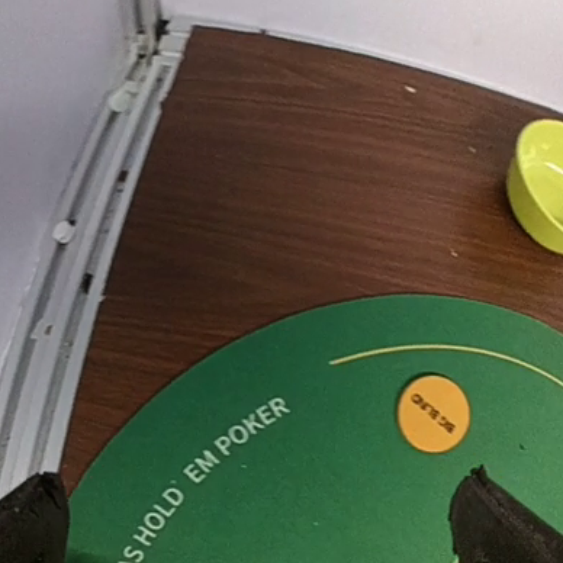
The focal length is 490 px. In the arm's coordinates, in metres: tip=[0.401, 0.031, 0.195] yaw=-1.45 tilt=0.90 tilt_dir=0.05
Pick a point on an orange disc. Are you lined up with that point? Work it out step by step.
Orange disc: at (433, 411)
Spot straight below the gripper: (233, 491)
Gap right in the image ≈ 0.124 m
Gap up in the image ≈ 0.045 m
Image right, in the arm's axes = (cos(yaw), sin(yaw)) = (cos(-1.45), sin(-1.45)) = (0.121, -0.993)
Image up, in the arm's axes = (-sin(yaw), cos(yaw)) = (0.993, 0.121)
Move = gap right · image right + gap up · image up = 0.124 · (0.121, -0.993) + 0.045 · (0.993, 0.121) = (0.060, -0.118) m
New position = tip + move = (0.401, 0.031) + (0.060, -0.118) = (0.461, -0.087) m
Distance to move = √(0.060² + (-0.118)²) = 0.132 m
Lined up (within 0.02 m)? 0.132 ≥ 0.02, so no
